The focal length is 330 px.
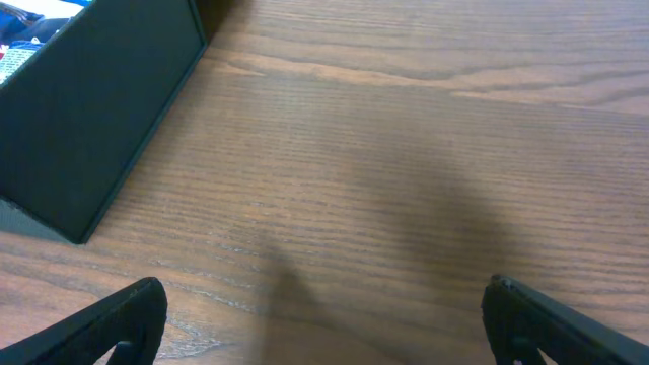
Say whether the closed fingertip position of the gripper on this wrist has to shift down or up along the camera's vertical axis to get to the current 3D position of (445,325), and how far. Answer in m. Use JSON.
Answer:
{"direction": "down", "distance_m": 0.032}

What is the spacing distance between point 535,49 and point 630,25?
0.325 ft

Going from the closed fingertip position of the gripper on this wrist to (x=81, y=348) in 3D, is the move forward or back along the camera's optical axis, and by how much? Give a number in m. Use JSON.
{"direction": "back", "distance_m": 0.031}

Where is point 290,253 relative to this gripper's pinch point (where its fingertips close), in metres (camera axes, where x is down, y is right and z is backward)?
(0.003, -0.016, -0.074)

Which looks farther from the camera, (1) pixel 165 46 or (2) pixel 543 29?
(2) pixel 543 29

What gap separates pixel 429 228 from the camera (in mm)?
177

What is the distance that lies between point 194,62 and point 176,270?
0.533 ft

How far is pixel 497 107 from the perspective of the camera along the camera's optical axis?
22.8 centimetres

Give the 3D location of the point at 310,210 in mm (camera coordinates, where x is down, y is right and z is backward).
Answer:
(16, -6, -183)

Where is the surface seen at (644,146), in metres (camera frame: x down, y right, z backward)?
(-0.022, 0.207, -0.209)

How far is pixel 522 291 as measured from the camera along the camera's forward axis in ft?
0.269

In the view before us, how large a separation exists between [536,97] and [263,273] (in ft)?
0.733

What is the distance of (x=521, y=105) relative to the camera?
0.229 metres

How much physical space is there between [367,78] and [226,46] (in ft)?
0.388

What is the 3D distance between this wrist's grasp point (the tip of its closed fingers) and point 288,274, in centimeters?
7.1

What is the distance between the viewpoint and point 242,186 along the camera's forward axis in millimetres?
191

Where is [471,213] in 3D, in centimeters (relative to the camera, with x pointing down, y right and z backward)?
(1.8, 8.3, -18.2)

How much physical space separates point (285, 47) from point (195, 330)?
21.3 cm

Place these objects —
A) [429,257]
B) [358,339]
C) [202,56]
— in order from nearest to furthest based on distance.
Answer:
[358,339]
[429,257]
[202,56]

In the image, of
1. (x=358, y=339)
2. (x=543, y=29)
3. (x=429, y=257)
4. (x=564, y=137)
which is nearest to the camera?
(x=358, y=339)

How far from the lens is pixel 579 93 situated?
0.236 metres

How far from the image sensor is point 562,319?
0.068 metres

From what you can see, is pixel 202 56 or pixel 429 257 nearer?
pixel 429 257

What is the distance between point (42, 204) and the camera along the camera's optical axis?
0.148 metres

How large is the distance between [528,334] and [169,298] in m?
0.146

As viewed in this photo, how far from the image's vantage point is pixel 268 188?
19.1 centimetres

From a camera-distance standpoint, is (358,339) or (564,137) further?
(564,137)
